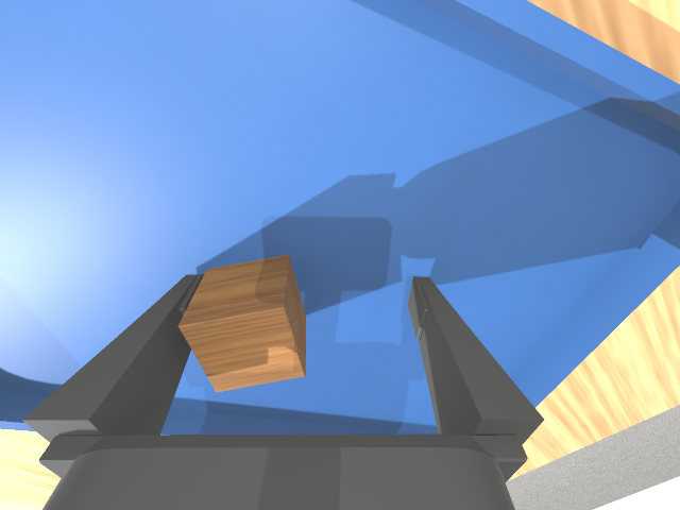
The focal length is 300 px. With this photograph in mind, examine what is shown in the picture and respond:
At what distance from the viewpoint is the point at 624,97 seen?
0.335ft

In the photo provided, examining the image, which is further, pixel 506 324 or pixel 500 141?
pixel 506 324

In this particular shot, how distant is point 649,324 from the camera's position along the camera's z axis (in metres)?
0.178

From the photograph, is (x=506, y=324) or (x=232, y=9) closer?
(x=232, y=9)

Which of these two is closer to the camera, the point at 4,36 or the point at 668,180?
the point at 4,36

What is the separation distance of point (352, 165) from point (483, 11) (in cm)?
5.5

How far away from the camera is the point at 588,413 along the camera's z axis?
0.727 feet

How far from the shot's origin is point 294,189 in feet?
0.372

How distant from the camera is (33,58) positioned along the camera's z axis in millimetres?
87

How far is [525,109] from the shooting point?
107 mm

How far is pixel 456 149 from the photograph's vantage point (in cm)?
11.2

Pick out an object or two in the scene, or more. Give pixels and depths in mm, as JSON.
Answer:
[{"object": "tray", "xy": [332, 182], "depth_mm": 113}, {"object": "block", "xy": [248, 324], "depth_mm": 99}]

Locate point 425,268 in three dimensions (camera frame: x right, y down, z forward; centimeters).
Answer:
(3.9, 0.6, 13.8)

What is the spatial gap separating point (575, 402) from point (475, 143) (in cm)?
21.0

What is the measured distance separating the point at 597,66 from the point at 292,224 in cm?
10.9

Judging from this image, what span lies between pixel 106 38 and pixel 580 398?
31.0 centimetres

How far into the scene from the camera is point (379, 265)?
0.134m

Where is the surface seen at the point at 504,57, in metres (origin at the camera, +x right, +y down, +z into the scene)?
(0.053, -0.064, 0.098)
